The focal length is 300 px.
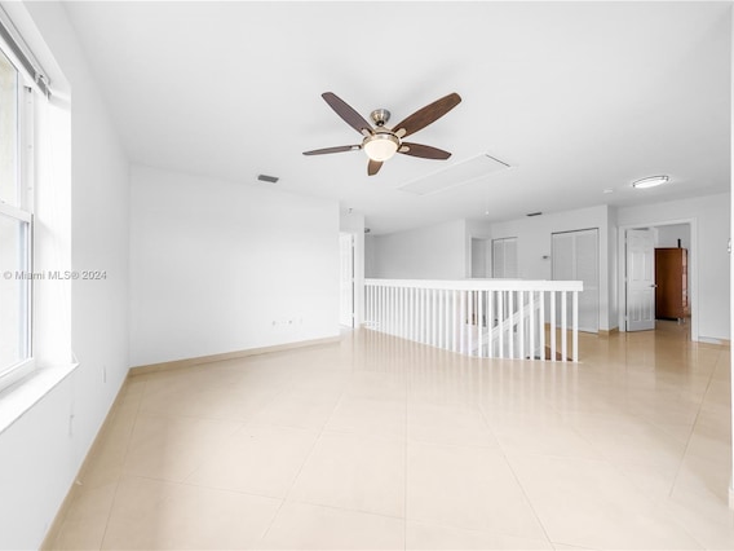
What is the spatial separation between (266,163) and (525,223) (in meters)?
5.58

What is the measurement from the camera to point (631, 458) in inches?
66.8

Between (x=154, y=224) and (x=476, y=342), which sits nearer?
(x=154, y=224)

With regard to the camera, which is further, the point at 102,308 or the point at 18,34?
the point at 102,308

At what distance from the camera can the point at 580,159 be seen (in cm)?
320

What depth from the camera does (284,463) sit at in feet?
5.19

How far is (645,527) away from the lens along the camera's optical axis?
1244 mm

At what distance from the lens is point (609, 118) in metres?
2.35

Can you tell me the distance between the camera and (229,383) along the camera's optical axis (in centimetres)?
277

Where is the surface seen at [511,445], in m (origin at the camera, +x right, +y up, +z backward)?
(0.83, -0.99, -1.80)

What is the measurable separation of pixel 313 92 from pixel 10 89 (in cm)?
139

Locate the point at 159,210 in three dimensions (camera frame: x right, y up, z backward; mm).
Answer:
(-2241, 702, -3143)

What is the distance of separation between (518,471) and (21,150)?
2709 millimetres

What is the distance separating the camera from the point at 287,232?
4094mm

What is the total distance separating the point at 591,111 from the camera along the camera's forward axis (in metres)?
2.25

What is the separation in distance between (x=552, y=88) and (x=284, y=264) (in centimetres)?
328

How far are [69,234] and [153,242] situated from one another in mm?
2030

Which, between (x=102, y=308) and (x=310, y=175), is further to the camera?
(x=310, y=175)

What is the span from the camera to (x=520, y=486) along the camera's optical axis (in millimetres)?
1453

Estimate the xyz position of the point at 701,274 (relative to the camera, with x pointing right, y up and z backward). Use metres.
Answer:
(5.04, 0.01, -4.81)

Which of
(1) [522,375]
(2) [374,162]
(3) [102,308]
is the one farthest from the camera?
(1) [522,375]

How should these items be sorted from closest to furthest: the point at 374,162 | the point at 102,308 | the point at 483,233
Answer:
1. the point at 102,308
2. the point at 374,162
3. the point at 483,233

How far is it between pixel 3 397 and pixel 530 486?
2.15m
